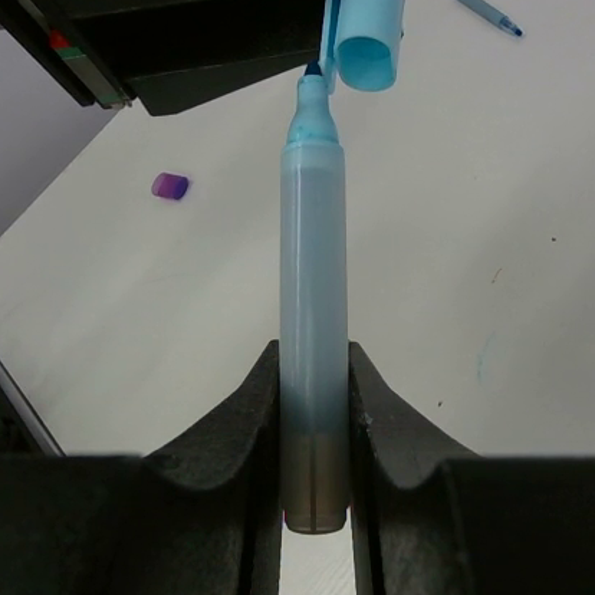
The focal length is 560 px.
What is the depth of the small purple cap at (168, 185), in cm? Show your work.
True size ≈ 3.6 cm
Endpoints: (152, 182), (186, 189)
Size in pixels = sqrt((186 - 152)^2 + (189 - 182)^2) = 35 px
Depth = focal length * true size / size in pixels = 560 * 3.6 / 35 = 57.6 cm
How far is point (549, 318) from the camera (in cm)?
35.6
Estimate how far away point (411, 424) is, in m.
0.092
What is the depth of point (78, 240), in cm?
58.9
